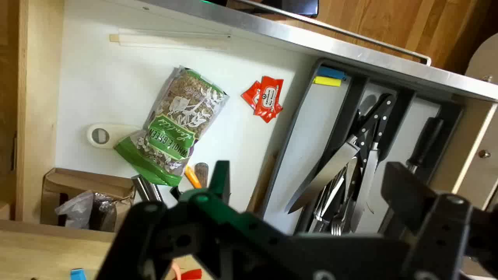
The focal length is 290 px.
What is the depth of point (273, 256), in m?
0.078
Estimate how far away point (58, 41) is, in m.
0.462
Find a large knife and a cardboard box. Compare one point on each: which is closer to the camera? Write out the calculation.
Large knife: at (308, 191), depth ~ 61.5 cm
Cardboard box: at (70, 182), depth ~ 52.0 cm
Depths: 52.0 < 61.5
Closer to the camera: cardboard box
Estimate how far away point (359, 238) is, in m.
0.096
